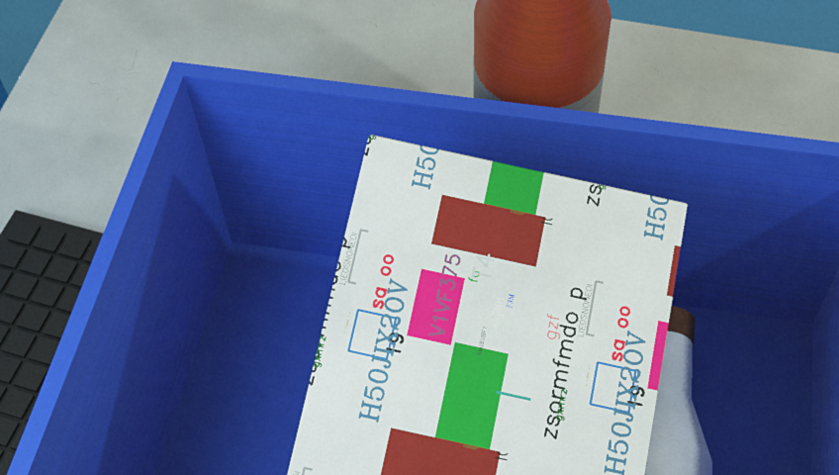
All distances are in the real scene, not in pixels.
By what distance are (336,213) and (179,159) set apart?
0.378 feet

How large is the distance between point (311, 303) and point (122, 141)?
7.90 inches

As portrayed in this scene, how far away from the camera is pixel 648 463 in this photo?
25.72 inches

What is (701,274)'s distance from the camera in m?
0.743

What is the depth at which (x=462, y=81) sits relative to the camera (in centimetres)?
89.1

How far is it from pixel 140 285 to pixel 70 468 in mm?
109

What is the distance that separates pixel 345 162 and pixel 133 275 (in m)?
0.146

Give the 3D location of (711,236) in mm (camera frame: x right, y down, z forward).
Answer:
(171, -1, 708)

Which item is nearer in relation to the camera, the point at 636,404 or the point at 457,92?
the point at 636,404

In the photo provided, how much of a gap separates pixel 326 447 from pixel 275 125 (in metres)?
0.227

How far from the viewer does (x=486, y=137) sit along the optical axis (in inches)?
26.42

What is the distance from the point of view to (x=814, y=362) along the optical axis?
0.742 m

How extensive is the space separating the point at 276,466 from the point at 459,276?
0.733 feet

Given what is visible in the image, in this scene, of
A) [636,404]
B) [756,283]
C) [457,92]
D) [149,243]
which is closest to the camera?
[636,404]

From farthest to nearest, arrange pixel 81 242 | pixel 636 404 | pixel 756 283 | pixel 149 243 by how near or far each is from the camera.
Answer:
pixel 81 242 > pixel 756 283 > pixel 149 243 > pixel 636 404

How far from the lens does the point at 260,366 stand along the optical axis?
76.1 cm

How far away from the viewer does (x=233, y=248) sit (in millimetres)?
811

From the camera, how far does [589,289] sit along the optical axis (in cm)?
56.6

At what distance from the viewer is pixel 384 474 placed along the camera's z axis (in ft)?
1.767

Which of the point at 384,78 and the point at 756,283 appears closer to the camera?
the point at 756,283

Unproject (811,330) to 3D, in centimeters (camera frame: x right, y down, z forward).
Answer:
(24.7, 5.8, 76.2)

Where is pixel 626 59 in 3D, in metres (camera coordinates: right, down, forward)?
(0.154, -0.132, 0.898)

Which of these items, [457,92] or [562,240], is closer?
[562,240]
